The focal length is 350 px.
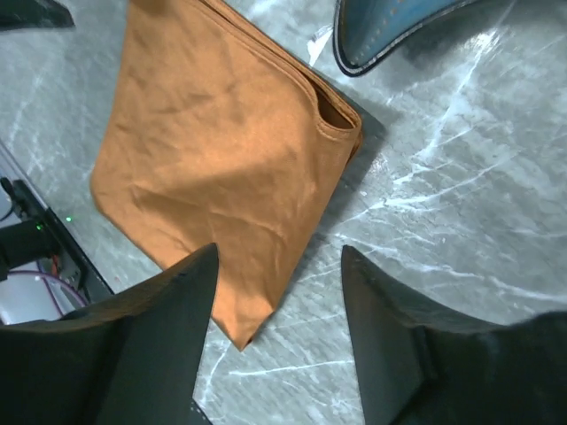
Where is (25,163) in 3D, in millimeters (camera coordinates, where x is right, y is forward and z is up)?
(-403, 524, 72)

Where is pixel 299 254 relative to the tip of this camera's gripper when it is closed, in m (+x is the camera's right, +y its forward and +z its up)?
(0.012, 0.112, -0.014)

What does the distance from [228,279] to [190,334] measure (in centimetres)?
21.3

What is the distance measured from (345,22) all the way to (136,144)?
25.3 centimetres

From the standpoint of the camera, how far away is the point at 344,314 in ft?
0.863

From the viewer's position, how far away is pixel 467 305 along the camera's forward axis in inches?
8.22

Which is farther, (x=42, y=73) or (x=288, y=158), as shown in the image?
(x=42, y=73)

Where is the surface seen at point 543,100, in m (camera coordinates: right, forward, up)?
(0.119, 0.161, 0.052)

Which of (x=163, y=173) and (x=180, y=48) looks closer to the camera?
(x=180, y=48)

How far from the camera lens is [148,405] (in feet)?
0.261

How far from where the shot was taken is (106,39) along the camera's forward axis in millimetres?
328

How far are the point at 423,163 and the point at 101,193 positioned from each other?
35.3 centimetres

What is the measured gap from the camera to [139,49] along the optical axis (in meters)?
0.303

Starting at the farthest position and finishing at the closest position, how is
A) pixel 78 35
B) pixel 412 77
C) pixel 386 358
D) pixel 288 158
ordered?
pixel 78 35 → pixel 288 158 → pixel 412 77 → pixel 386 358

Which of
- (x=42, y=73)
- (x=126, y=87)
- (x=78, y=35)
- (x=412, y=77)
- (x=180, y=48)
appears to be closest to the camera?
(x=412, y=77)

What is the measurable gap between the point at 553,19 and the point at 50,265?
2.135 feet

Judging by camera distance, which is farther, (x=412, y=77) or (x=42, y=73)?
(x=42, y=73)

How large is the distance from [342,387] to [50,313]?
0.617 m

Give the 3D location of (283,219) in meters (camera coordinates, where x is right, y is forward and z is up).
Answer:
(-0.005, 0.267, -0.007)

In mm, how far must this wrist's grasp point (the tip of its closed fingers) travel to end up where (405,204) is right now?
101

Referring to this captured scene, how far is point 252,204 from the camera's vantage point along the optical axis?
0.281 meters

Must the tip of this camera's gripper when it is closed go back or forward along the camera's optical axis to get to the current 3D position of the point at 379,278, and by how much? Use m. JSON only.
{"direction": "back", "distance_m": 0.045}

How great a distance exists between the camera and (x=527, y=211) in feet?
0.583

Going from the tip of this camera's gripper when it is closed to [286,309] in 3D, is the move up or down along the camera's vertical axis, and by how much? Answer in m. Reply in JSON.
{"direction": "down", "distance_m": 0.066}

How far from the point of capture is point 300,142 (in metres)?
0.238

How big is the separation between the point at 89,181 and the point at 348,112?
13.32 inches

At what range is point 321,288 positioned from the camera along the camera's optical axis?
0.268m
